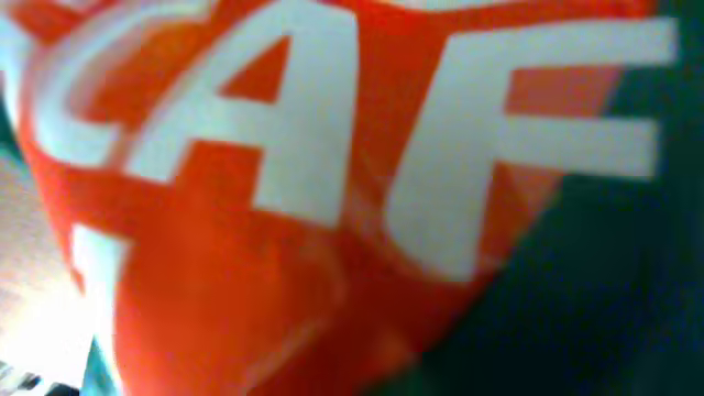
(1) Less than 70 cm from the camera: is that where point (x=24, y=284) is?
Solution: Yes
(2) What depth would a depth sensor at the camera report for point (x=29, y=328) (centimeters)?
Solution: 31.1
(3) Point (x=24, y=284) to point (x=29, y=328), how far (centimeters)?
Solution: 7.1
